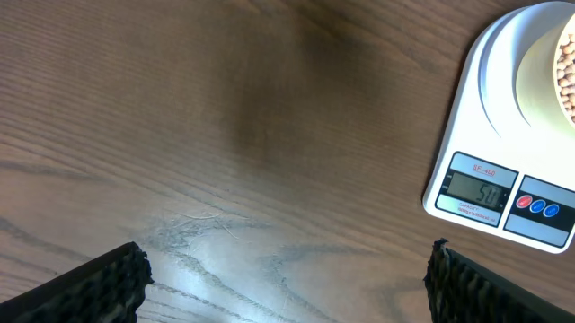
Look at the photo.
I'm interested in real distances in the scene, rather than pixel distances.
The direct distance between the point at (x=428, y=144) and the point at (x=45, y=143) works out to 0.339 meters.
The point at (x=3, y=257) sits 0.236 meters from the camera.
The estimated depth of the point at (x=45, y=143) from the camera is 0.241 meters.
